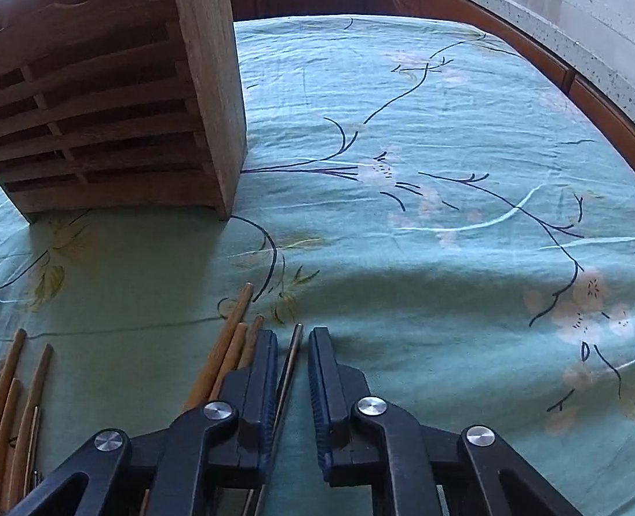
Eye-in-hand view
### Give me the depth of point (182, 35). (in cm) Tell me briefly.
The range from the camera to point (182, 35) is 8.8 centimeters.

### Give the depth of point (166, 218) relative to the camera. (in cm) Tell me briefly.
Seen from the camera, point (166, 218) lies at a depth of 15.5 centimeters.

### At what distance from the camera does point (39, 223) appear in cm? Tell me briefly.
The camera sees point (39, 223) at a depth of 15.6 centimeters.

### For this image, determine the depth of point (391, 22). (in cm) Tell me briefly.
Point (391, 22) lies at roughly 31.4 centimeters from the camera.

